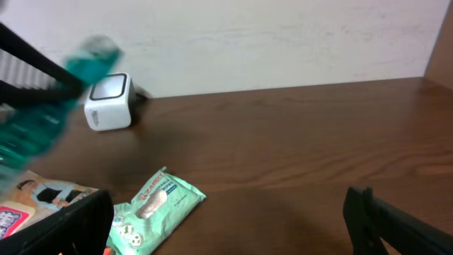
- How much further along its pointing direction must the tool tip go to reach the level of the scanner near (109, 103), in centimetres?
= 35.7
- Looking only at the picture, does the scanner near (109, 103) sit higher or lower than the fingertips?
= higher
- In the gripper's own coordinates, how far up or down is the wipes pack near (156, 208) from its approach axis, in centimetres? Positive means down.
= 12.2
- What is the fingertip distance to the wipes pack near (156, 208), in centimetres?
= 19.2
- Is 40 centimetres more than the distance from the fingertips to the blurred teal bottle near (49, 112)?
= yes
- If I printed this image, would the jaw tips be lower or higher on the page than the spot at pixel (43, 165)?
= lower
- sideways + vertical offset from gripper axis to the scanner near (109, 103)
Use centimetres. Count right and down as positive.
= [-23.0, 7.4]
